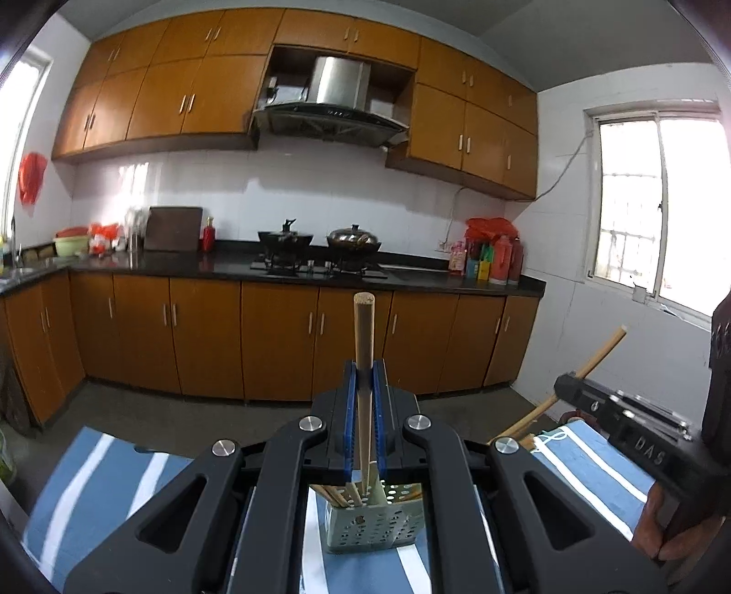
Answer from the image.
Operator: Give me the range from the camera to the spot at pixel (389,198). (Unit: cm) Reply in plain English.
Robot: The distance from the camera to the spot at pixel (389,198) is 188.4cm.
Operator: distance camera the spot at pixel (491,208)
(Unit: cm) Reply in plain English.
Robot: The depth of the spot at pixel (491,208) is 211.6cm.
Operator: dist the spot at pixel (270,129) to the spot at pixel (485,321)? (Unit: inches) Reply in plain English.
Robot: The real-world distance between the spot at pixel (270,129) and the spot at pixel (485,321) is approximately 71.7in.
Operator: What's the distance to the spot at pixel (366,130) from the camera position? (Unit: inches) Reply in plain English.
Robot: In camera coordinates, the spot at pixel (366,130) has a depth of 56.8in.
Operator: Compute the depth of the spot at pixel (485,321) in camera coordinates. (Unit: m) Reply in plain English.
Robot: From where the picture was taken, the spot at pixel (485,321) is about 1.663m away.
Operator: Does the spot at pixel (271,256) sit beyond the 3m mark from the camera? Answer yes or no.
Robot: no
